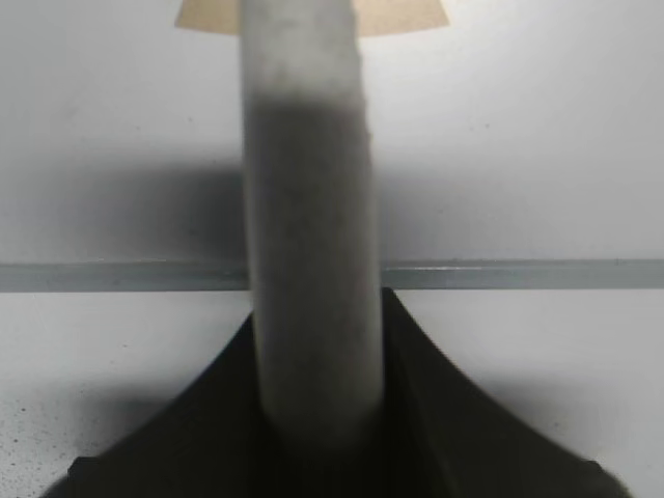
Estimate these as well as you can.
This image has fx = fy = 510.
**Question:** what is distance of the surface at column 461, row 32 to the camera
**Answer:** About 0.115 m.

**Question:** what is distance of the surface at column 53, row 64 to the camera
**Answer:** About 0.120 m.

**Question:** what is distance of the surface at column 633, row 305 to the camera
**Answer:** About 0.137 m.

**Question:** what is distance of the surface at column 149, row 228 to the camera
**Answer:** About 0.131 m.

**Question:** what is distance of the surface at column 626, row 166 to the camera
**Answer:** About 0.122 m.

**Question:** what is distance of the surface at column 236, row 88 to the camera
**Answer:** About 0.120 m.

